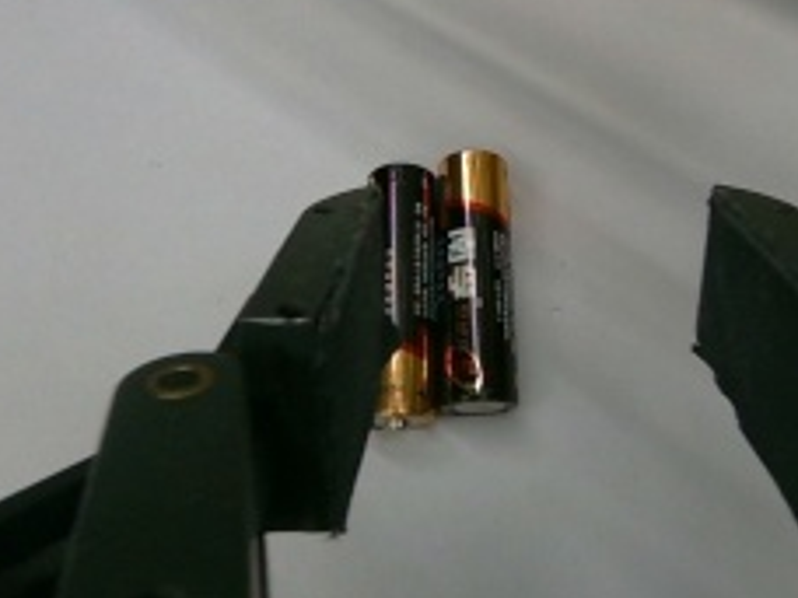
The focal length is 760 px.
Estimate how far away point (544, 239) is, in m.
0.153
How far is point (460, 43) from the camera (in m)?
0.177
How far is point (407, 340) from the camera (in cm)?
13.7
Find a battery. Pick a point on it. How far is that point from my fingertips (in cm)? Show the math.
Where the fingertips would meet: pixel (538, 243), depth ≈ 11.2 cm
Battery: pixel (477, 375), depth ≈ 13.4 cm
Forward = object depth - fingertip depth = 13.4 - 11.2 = 2.2 cm
Right of the fingertips ≈ -0.9 cm
Down from the fingertips ≈ 2.5 cm
Straight-line distance = sqrt(forward^2 + right^2 + down^2) = sqrt(2.2^2 + (-0.9)^2 + 2.5^2) = 3.4 cm
